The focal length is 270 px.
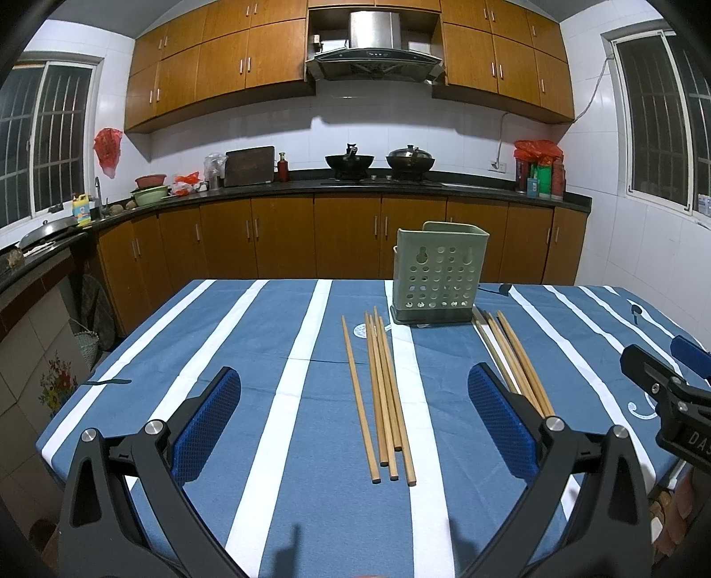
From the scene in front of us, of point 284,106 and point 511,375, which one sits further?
point 284,106

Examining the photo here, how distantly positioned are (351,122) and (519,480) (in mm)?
2142

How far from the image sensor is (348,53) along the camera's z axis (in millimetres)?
1198

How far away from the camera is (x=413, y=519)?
0.147 metres

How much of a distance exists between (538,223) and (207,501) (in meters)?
1.965

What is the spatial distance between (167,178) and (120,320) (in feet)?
4.672

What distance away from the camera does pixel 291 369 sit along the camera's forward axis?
0.312 metres

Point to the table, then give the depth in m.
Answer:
(267,338), 0.368 m

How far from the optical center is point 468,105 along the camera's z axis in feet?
5.456

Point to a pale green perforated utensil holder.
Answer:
(438, 274)

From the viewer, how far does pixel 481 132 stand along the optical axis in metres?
1.744

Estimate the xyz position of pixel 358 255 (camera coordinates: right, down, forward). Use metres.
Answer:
(0.026, -0.196, 1.609)

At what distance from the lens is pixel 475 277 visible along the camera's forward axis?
1.256 ft

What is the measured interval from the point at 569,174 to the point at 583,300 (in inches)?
72.95

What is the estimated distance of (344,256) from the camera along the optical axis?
1614 millimetres

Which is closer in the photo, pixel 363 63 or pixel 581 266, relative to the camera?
pixel 363 63

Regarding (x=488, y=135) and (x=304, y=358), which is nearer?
(x=304, y=358)

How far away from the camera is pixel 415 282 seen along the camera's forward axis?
15.06 inches

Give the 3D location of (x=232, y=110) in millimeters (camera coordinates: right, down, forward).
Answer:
(-986, -1445, 1715)
